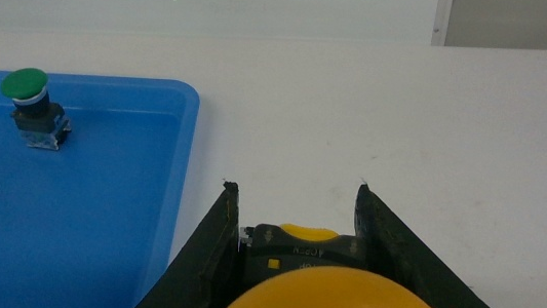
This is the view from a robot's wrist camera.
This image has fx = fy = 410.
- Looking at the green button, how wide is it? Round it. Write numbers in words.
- Four centimetres
